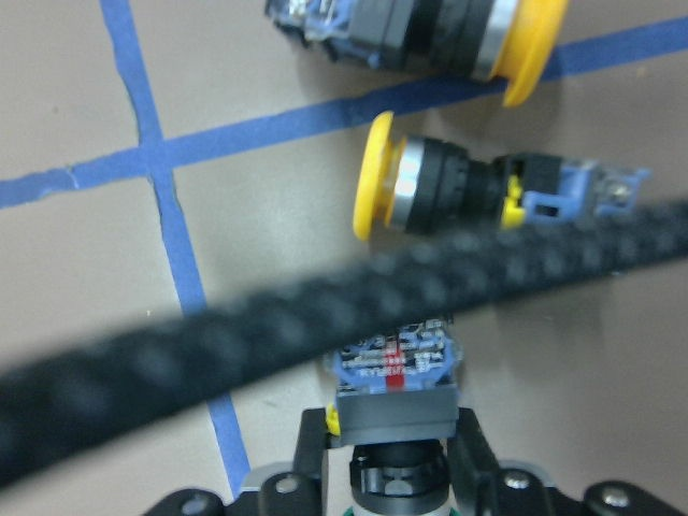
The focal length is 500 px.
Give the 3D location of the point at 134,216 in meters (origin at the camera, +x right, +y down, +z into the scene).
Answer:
(-0.078, -0.016, 0.183)

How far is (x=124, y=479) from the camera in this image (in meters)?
0.201

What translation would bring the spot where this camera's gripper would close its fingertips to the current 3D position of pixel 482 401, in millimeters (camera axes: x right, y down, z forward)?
(38, -5, 26)

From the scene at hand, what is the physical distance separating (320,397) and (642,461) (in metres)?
0.123

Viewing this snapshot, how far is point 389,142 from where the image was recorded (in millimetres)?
143

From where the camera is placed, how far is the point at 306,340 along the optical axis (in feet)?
0.402

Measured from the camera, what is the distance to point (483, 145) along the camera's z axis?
0.558 ft

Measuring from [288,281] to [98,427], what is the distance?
0.320 feet

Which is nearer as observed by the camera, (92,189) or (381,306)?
(381,306)

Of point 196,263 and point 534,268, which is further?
point 196,263

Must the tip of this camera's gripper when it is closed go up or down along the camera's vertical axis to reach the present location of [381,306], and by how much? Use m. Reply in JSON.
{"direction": "up", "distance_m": 0.045}

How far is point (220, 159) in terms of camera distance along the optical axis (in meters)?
0.178

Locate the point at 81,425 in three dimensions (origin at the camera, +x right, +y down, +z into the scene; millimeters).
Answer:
(-48, 30, 89)

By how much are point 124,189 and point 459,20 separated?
127 mm

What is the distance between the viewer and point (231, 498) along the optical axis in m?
0.199

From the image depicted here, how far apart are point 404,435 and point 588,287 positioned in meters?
0.088

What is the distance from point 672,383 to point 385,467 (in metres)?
0.115

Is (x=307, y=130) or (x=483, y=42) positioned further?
(x=307, y=130)

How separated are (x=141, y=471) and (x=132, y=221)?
100 millimetres

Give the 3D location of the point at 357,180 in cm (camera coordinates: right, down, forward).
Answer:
(0.4, -2.8, 17.5)

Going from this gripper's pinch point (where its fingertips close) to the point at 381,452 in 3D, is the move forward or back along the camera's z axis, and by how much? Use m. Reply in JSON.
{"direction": "back", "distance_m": 0.020}

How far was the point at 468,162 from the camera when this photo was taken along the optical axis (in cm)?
14.2

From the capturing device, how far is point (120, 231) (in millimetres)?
185

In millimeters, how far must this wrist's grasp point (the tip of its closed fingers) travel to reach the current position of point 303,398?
41

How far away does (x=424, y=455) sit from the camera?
0.458 feet
